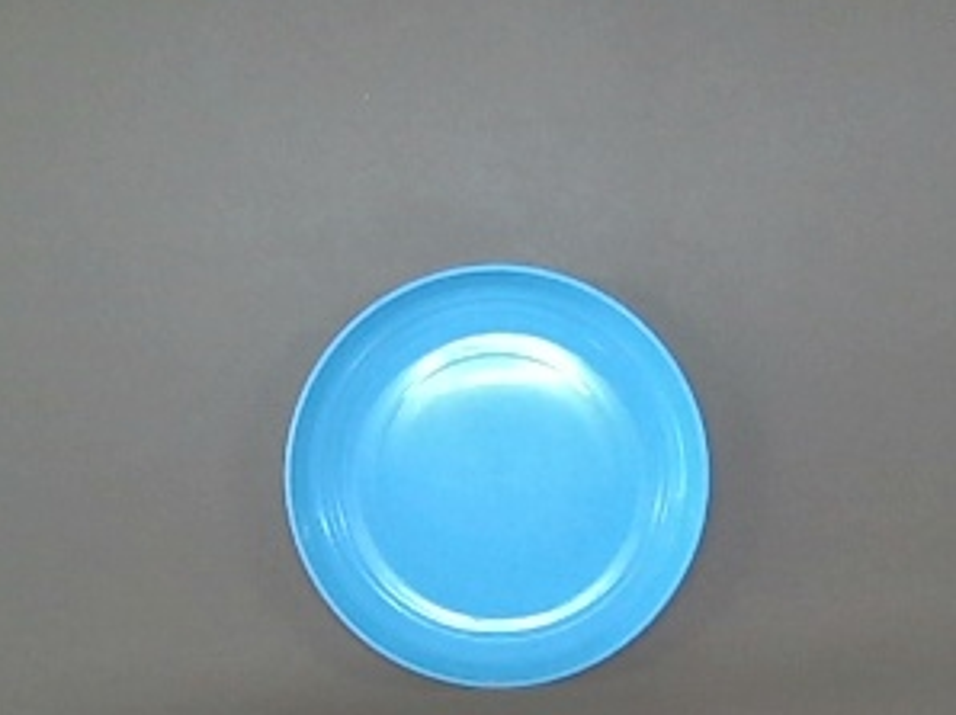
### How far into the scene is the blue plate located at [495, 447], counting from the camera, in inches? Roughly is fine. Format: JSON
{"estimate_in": 23}

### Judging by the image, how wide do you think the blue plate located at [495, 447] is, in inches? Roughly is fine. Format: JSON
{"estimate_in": 8}

